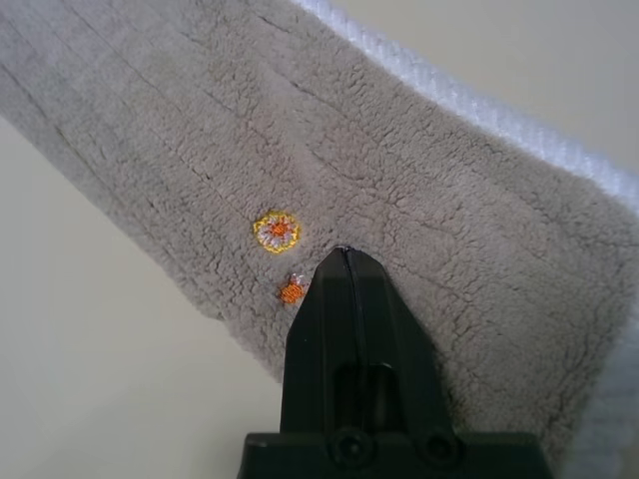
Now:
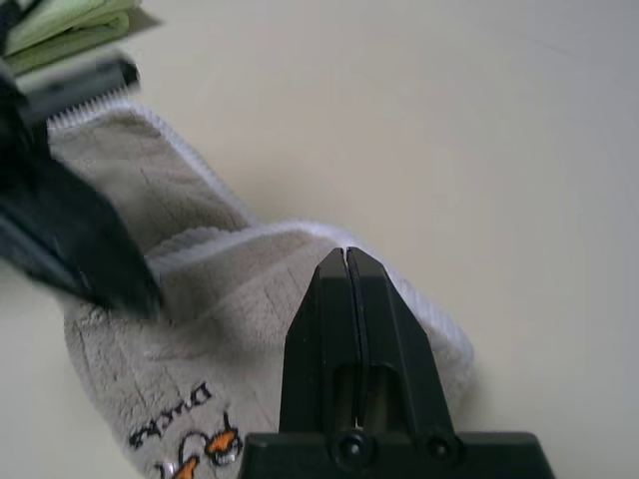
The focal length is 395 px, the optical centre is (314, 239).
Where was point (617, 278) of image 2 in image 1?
out of view
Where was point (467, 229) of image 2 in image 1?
out of view
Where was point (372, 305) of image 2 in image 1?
on the gripper
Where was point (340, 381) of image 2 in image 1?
on the gripper
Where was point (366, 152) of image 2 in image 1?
out of view
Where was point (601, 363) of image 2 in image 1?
[486, 33]
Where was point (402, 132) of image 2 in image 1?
out of view
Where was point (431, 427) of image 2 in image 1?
on the gripper
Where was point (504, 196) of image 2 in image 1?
out of view
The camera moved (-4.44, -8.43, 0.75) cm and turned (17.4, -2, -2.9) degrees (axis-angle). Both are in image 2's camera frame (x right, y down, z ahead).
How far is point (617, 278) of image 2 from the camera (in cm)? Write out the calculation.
Match in image 1: out of view, so can't triangulate
Depth by eye ≈ 18.6 cm
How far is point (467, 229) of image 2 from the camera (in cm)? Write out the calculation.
Match in image 1: out of view, so can't triangulate
Depth by eye ≈ 20.9 cm
